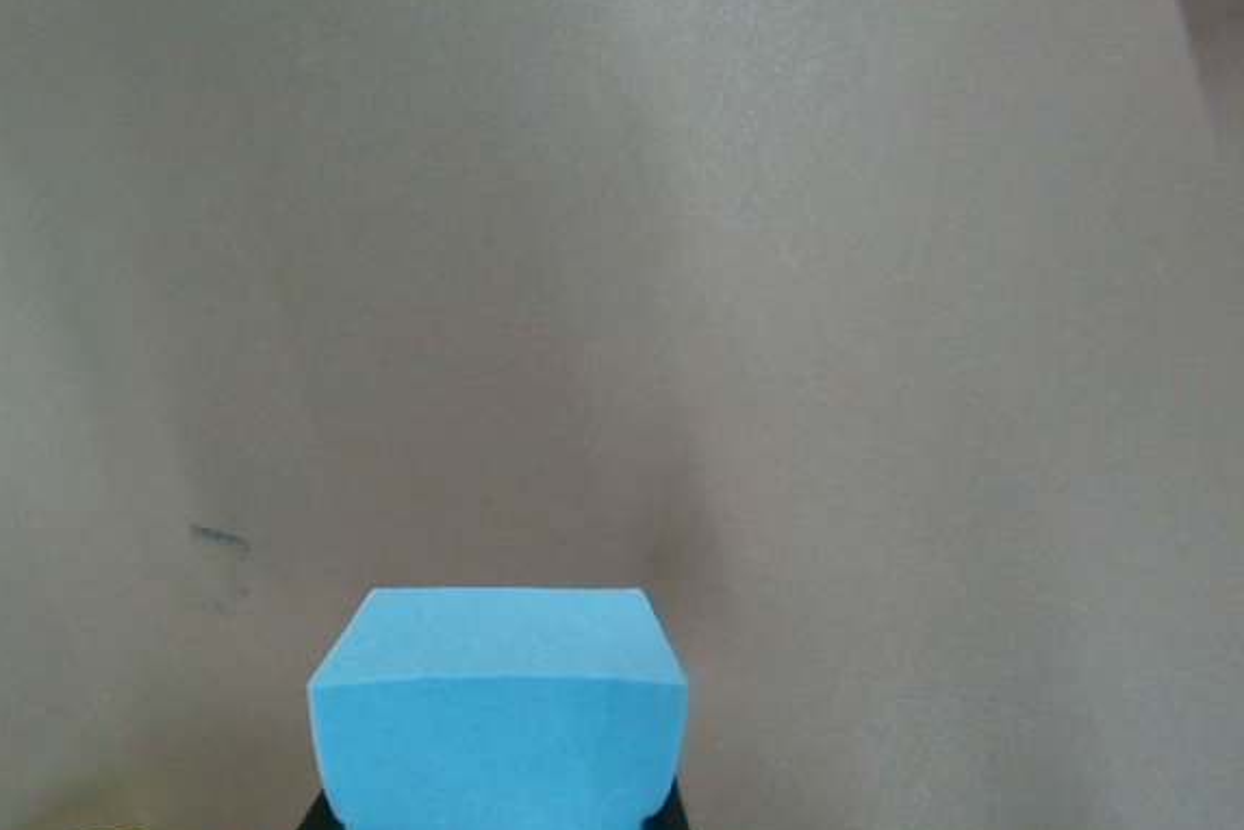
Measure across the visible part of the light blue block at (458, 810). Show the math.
Physical span ≈ 5.1 cm
Edge pixels: (335, 810), (656, 810)
Span in the image = 656 − 335 = 321 px
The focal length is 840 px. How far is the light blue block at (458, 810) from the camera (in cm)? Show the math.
Depth = focal length × physical span ÷ span in the image = 840 × 5.1 ÷ 321 = 13.3 cm
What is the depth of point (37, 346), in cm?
26.1
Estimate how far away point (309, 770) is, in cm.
25.1
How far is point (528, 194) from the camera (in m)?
0.230
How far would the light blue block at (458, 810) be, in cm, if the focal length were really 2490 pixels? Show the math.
Depth = focal length × physical span ÷ span in the image = 2490 × 5.1 ÷ 321 = 39.6 cm
